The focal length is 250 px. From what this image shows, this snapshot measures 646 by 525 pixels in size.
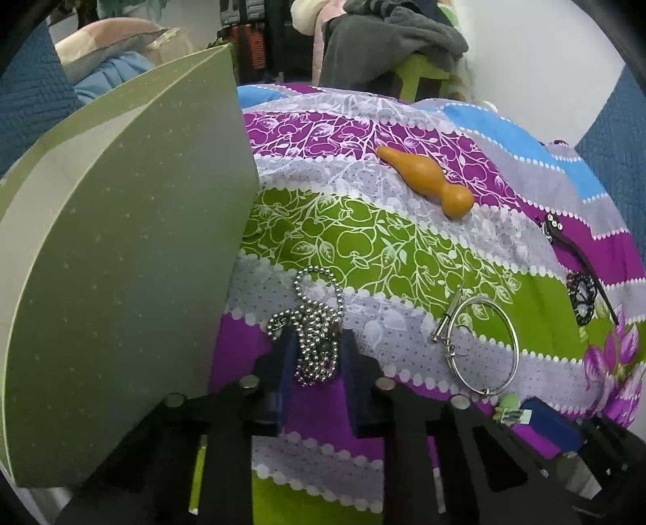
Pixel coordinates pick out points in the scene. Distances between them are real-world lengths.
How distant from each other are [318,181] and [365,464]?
6.93 inches

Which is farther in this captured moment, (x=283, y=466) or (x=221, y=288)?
(x=221, y=288)

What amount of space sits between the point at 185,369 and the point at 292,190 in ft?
0.433

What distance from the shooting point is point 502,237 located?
0.520 feet

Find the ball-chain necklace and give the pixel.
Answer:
[313,322]

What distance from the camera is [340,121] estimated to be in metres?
0.205

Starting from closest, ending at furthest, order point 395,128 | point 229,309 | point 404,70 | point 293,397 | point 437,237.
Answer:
1. point 293,397
2. point 229,309
3. point 437,237
4. point 395,128
5. point 404,70

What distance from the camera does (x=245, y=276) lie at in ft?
0.467

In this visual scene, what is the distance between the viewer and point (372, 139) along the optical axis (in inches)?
7.61

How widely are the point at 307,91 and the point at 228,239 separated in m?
0.310

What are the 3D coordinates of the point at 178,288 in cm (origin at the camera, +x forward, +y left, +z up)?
(8.0, 5.1, -0.6)

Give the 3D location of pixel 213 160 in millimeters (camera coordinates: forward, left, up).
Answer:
(93, 45, 47)

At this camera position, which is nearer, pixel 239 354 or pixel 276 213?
pixel 239 354

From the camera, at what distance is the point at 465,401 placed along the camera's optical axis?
0.203 ft

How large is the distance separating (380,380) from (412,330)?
0.188 ft

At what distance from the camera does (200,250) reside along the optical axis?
0.096 meters

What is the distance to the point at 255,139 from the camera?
198mm

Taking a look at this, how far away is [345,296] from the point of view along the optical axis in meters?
0.135
